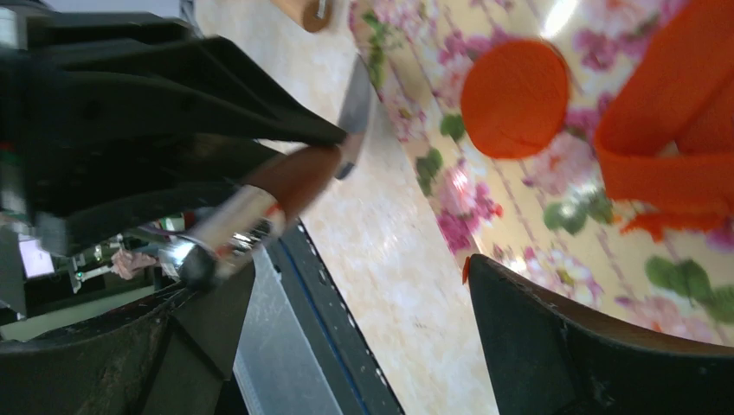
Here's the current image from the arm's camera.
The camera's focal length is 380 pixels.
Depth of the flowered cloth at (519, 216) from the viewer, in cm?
It's about 21.5 cm away.

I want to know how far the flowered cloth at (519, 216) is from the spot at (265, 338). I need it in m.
Around 0.528 m.

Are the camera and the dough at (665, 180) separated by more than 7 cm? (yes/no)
yes

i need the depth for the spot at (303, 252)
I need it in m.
The camera is 0.459 m from the spot at (303, 252).

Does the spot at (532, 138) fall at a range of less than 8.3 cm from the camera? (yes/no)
no

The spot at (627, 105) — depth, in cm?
About 15.4 cm.

